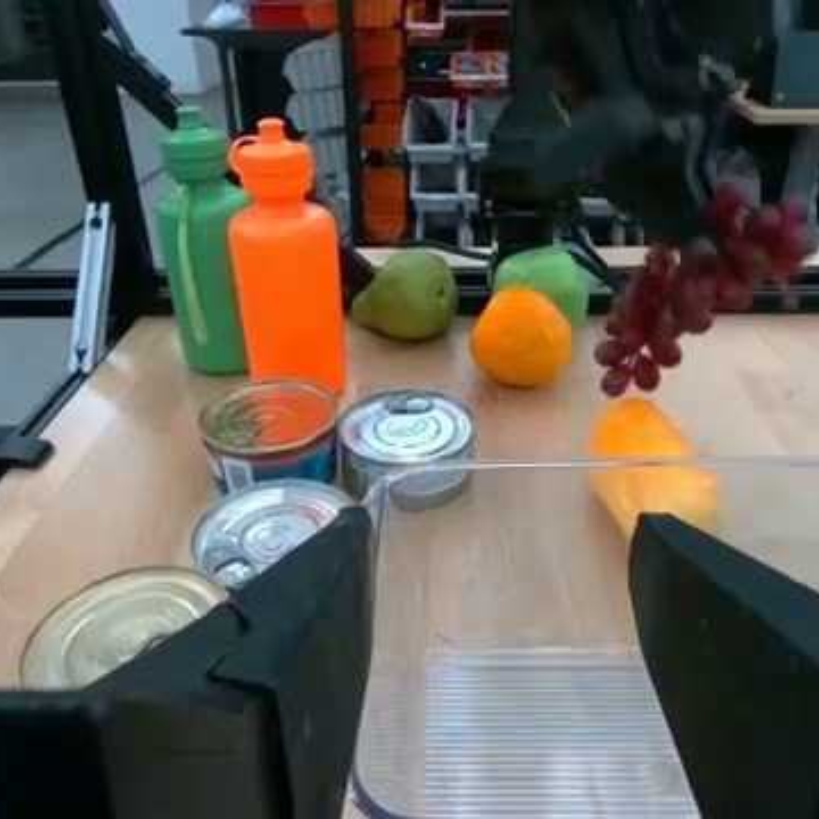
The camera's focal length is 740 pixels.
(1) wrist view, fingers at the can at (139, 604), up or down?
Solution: It has to go down to point at the can at (139, 604).
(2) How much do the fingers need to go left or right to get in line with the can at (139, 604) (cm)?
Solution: 13.6 cm left, roughly.
